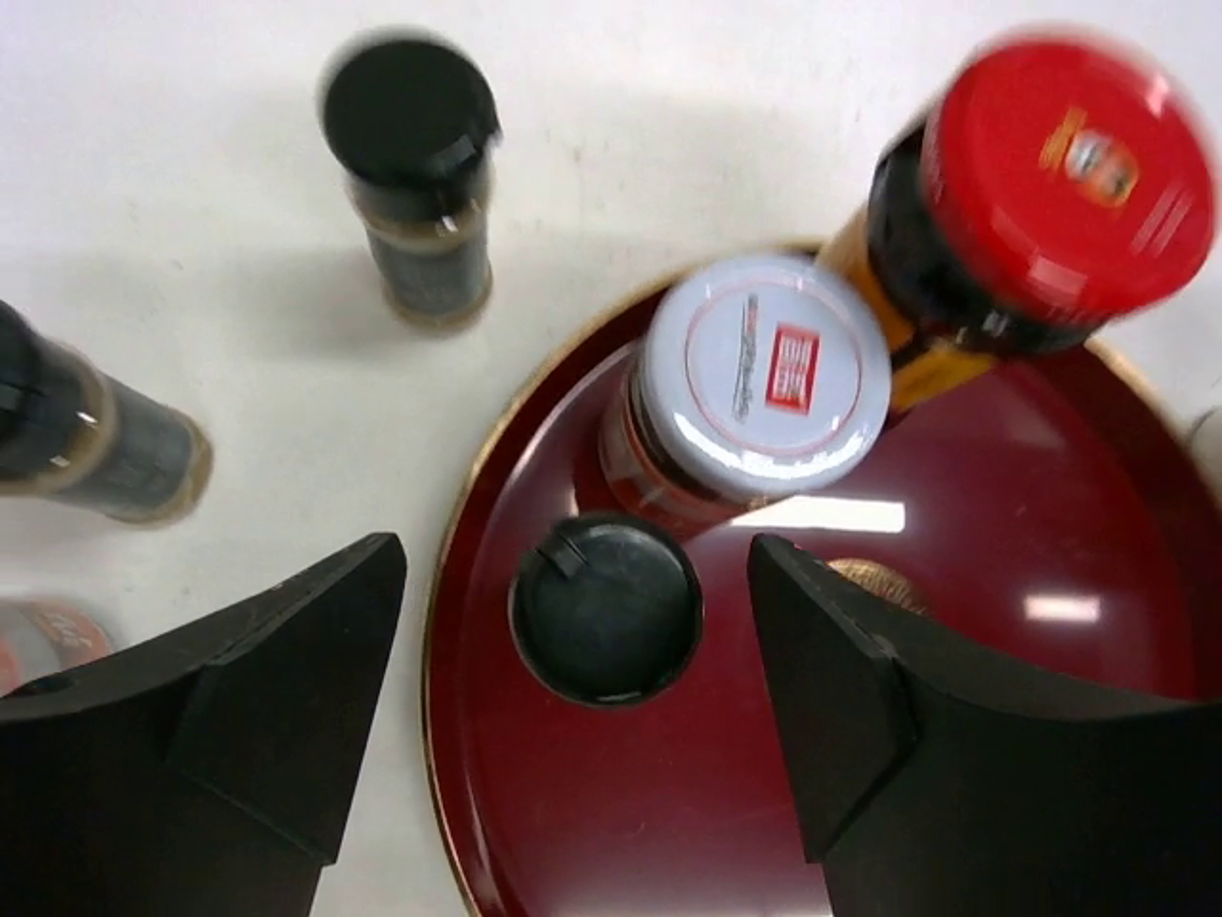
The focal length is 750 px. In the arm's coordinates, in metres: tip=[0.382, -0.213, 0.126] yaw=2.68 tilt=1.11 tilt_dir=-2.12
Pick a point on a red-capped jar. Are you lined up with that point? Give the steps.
Red-capped jar: pixel (1037, 211)
Where the gripper would land if lowered vertically: (569, 554)
Offset right in the image ≈ 0.091 m
Offset up in the image ≈ 0.068 m
Image right, in the arm's axes = (cos(yaw), sin(yaw)) = (cos(2.68), sin(2.68)) = (-0.895, 0.445)
Image up, in the arm's axes = (-sin(yaw), cos(yaw)) = (-0.445, -0.895)
Move = offset right × image right + offset up × image up = 0.091 × (-0.895, 0.445) + 0.068 × (-0.445, -0.895) = (-0.112, -0.020) m
Target = tip + move = (0.382, -0.213) + (-0.112, -0.020) = (0.270, -0.233) m
Distance to move = √((-0.112)² + (-0.020)²) = 0.114 m
Lined up (within 0.02 m)? 0.114 ≥ 0.02, so no
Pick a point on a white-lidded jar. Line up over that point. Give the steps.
White-lidded jar: pixel (753, 400)
Where the gripper would land if lowered vertically: (569, 554)
Offset right in the image ≈ 0.045 m
Offset up in the image ≈ 0.038 m
Image right, in the arm's axes = (cos(yaw), sin(yaw)) = (cos(2.68), sin(2.68)) = (-0.895, 0.445)
Image up, in the arm's axes = (-sin(yaw), cos(yaw)) = (-0.445, -0.895)
Move = offset right × image right + offset up × image up = 0.045 × (-0.895, 0.445) + 0.038 × (-0.445, -0.895) = (-0.057, -0.014) m
Target = tip + move = (0.382, -0.213) + (-0.057, -0.014) = (0.325, -0.227) m
Distance to move = √((-0.057)² + (-0.014)²) = 0.059 m
Lined up already (within 0.02 m)? 0.059 ≥ 0.02, so no
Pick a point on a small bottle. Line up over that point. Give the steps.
Small bottle: pixel (86, 444)
Where the gripper would land if lowered vertically: (569, 554)
Offset right in the image ≈ -0.111 m
Offset up in the image ≈ 0.028 m
Image right, in the arm's axes = (cos(yaw), sin(yaw)) = (cos(2.68), sin(2.68)) = (-0.895, 0.445)
Image up, in the arm's axes = (-sin(yaw), cos(yaw)) = (-0.445, -0.895)
Move = offset right × image right + offset up × image up = -0.111 × (-0.895, 0.445) + 0.028 × (-0.445, -0.895) = (0.087, -0.074) m
Target = tip + move = (0.382, -0.213) + (0.087, -0.074) = (0.469, -0.287) m
Distance to move = √(0.087² + (-0.074)²) = 0.114 m
Lined up already (within 0.02 m)? 0.114 ≥ 0.02, so no
